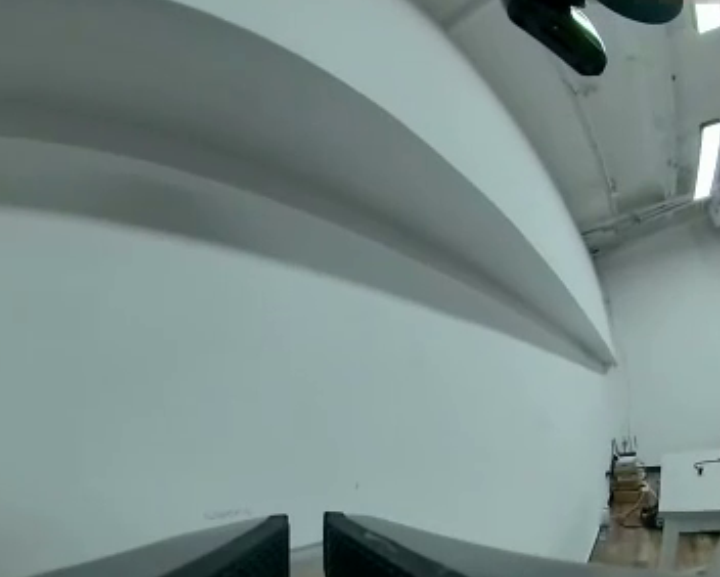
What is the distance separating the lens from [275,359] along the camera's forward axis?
32.7 centimetres

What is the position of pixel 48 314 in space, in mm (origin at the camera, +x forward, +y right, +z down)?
(182, -261, 6)

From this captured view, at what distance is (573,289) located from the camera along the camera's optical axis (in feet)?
3.59

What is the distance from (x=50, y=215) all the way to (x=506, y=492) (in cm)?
96.4

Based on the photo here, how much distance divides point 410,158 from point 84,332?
1.485 feet

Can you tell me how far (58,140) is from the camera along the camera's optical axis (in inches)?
9.22

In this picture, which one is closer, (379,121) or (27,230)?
(27,230)

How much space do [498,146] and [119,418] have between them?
3.419ft

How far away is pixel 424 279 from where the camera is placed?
2.032 feet

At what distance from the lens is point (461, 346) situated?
642 mm

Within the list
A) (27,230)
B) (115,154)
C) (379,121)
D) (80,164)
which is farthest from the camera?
(379,121)

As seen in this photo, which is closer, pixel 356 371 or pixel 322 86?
pixel 322 86

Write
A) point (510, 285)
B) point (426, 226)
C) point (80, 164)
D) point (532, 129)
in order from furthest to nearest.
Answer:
point (532, 129), point (510, 285), point (426, 226), point (80, 164)

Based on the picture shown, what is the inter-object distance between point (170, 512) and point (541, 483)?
1084 mm

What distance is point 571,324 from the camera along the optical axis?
4.607 feet

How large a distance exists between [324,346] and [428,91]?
51.6 centimetres

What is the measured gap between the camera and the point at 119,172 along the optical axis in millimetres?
274

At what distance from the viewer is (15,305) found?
164mm

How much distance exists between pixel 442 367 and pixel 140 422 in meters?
0.50

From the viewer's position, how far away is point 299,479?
0.29 meters

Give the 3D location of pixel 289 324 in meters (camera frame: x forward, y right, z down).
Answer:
(0.358, -0.083, 0.041)

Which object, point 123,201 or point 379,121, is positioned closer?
point 123,201

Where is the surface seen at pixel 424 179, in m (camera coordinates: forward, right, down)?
(0.497, 0.102, -0.172)
